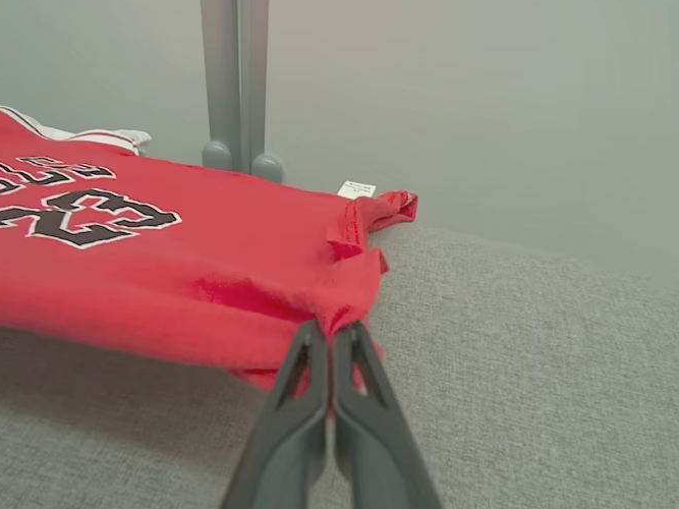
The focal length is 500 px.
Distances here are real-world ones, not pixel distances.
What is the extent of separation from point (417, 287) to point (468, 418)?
0.09 metres

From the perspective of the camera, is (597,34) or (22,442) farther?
(597,34)

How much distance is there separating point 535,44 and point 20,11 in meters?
0.59

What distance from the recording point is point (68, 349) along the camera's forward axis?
213mm

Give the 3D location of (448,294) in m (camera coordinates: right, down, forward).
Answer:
(0.062, 0.024, 0.288)

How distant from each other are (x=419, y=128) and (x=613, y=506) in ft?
1.50

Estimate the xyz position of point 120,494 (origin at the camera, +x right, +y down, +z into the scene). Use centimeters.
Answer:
(-7.8, 8.6, 17.0)

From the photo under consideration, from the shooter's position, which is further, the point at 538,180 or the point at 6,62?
the point at 6,62

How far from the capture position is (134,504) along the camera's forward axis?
0.17 metres

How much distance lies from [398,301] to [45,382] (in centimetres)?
17.5

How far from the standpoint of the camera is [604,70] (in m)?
0.51

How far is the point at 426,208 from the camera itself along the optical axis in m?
0.64

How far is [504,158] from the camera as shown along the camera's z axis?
58.6 cm

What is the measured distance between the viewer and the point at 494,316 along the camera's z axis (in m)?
0.28

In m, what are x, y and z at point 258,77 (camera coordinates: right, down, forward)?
(-0.093, -0.202, 0.592)

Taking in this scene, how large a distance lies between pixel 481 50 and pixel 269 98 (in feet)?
0.78

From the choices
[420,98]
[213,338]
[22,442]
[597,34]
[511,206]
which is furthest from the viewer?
[511,206]

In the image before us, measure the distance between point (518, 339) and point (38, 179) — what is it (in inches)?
11.46

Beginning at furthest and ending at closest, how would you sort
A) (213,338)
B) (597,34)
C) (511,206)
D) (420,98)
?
(511,206), (420,98), (597,34), (213,338)

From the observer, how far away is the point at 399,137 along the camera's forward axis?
23.49 inches

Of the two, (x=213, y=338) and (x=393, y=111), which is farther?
(x=393, y=111)

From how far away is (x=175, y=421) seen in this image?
19.4 cm

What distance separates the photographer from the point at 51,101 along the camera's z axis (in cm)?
66.8
